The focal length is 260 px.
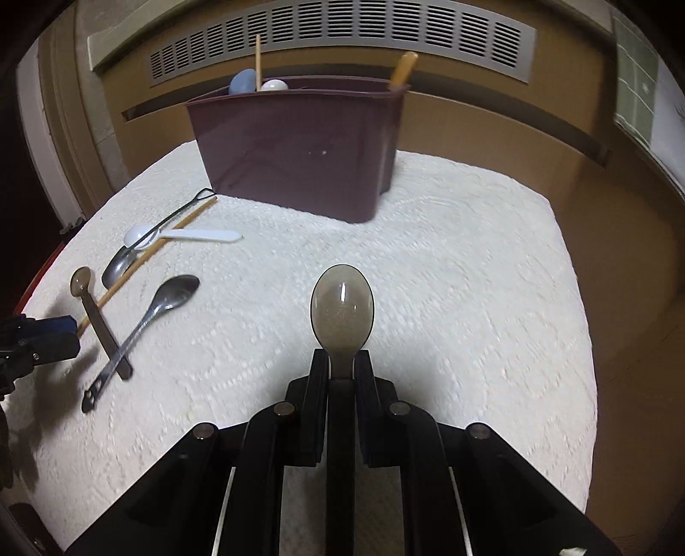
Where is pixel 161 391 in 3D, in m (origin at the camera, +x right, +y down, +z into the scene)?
(-0.104, 0.059, 0.118)

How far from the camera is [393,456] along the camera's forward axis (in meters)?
0.07

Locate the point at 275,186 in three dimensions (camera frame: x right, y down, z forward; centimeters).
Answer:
(-5.4, -8.7, 20.4)

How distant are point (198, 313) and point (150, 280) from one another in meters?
0.07

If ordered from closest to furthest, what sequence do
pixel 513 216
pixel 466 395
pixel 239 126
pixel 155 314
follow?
pixel 466 395, pixel 155 314, pixel 239 126, pixel 513 216

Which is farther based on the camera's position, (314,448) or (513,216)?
(513,216)

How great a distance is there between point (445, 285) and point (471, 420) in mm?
88

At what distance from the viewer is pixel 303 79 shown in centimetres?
18.2

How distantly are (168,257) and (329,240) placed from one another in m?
0.14

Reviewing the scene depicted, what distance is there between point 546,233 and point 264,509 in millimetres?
297

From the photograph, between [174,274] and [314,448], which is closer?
[314,448]

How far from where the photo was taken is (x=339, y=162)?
166mm

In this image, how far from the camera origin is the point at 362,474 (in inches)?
3.89

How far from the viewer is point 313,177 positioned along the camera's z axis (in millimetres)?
183

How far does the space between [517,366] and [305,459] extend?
0.13m

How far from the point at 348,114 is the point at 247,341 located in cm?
14.8

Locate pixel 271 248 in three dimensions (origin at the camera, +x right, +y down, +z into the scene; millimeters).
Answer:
(-51, -31, 187)

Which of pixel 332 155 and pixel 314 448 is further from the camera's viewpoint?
pixel 332 155

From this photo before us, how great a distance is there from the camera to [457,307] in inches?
6.07

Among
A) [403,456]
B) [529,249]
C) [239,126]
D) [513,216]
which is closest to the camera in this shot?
[403,456]

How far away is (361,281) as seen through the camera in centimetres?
14.0

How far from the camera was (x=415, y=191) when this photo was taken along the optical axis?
9.23 inches

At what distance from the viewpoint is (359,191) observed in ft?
0.59
